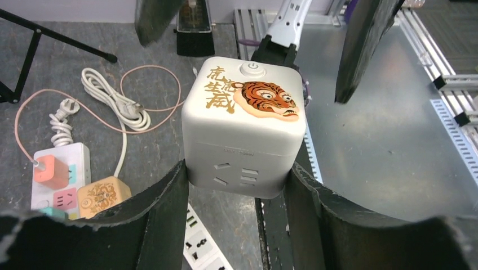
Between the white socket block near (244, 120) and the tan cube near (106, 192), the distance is 0.318 m.
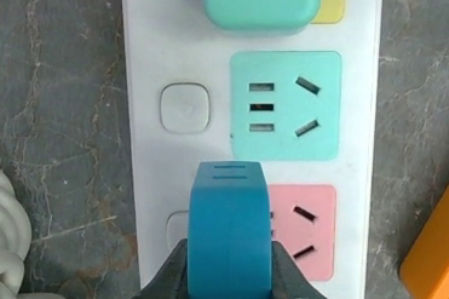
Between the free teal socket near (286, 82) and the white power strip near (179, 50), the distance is 0.034 m.
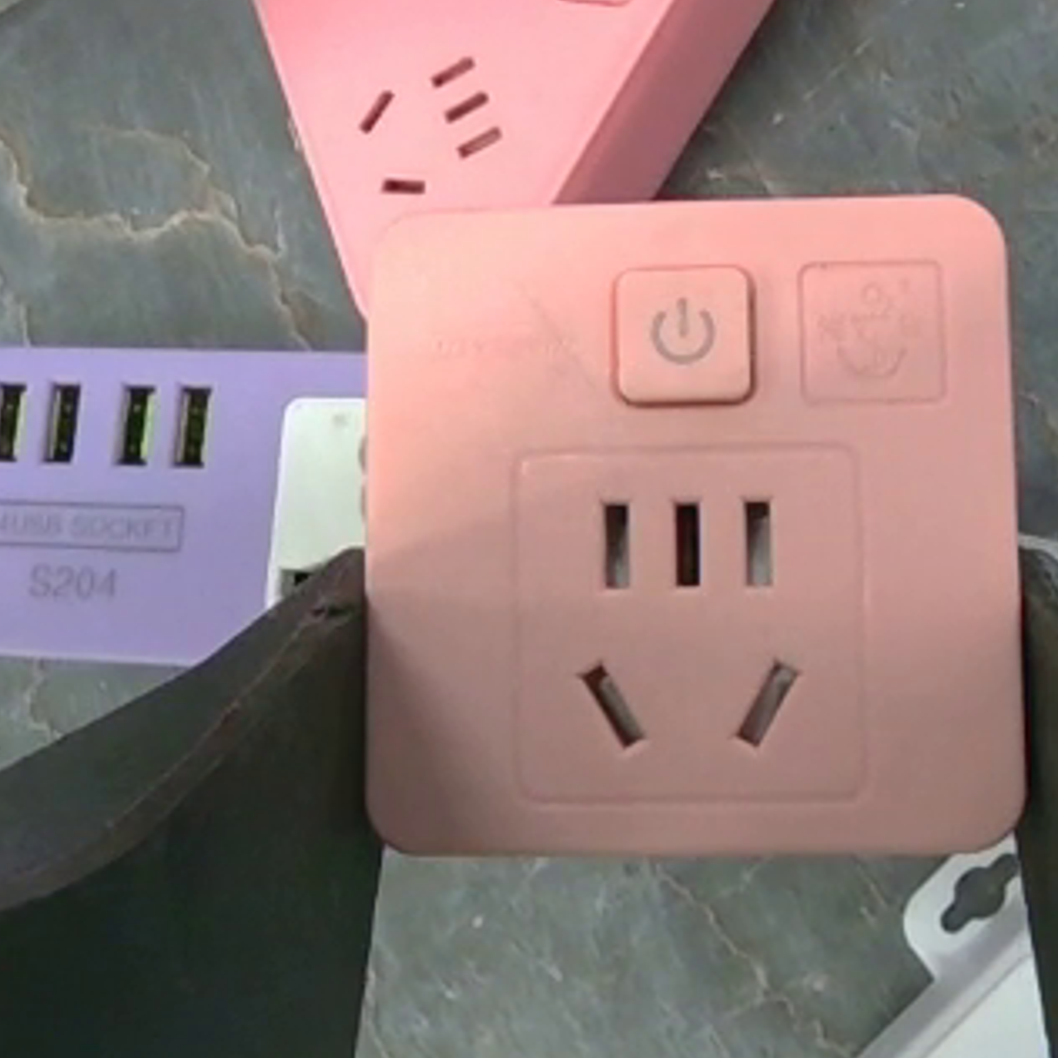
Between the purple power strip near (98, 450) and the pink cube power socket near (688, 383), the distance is 0.133 m.
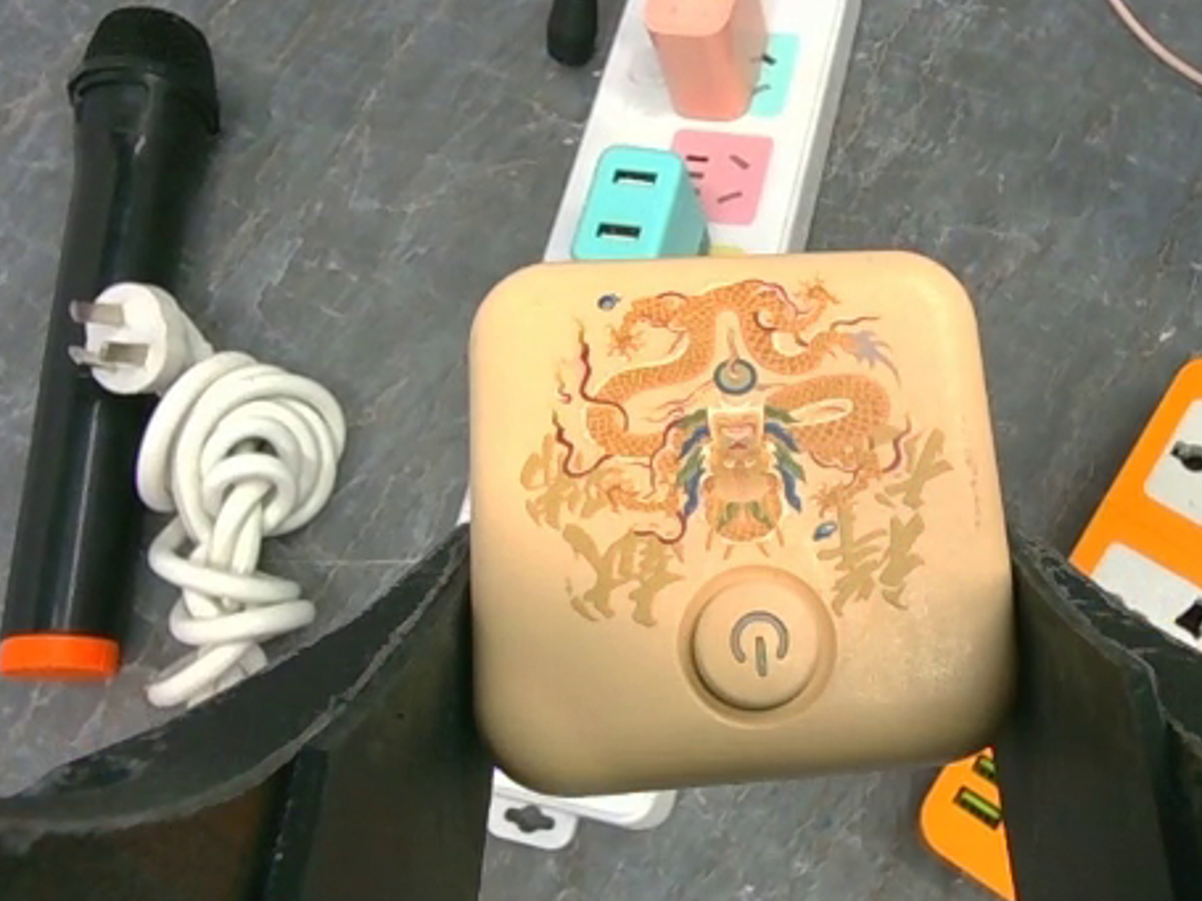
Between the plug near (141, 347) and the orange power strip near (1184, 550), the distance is 0.317 m.
